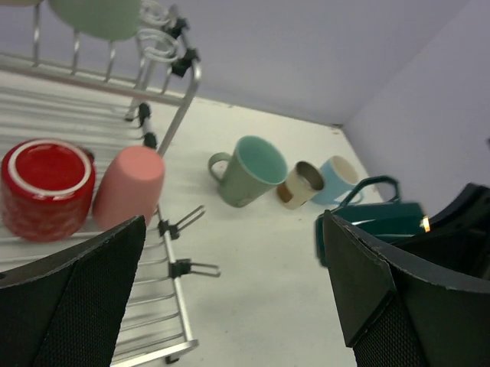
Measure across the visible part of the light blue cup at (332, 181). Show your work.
True span ≈ 12.1 cm
Edge pixels: (314, 202), (349, 163)
Span in pixels = sqrt((349 - 314)^2 + (202 - 163)^2) = 52 px
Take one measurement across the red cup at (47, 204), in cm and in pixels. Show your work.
True span ≈ 11.1 cm
Edge pixels: (47, 139), (47, 241)
Span in pixels = 241 - 139 = 102 px
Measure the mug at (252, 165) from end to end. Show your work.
True span ≈ 12.8 cm
Edge pixels: (219, 186), (278, 150)
Span in pixels = sqrt((278 - 219)^2 + (186 - 150)^2) = 69 px
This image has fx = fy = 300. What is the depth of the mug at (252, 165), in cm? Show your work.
Distance from the camera = focal length * true span / span in pixels = 300 * 12.8 / 69 = 55.7 cm
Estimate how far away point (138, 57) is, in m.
0.612
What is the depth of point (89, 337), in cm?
10.7
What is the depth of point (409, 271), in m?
0.073
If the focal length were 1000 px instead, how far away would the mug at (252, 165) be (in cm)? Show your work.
Distance from the camera = focal length * true span / span in pixels = 1000 * 12.8 / 69 = 185.5 cm
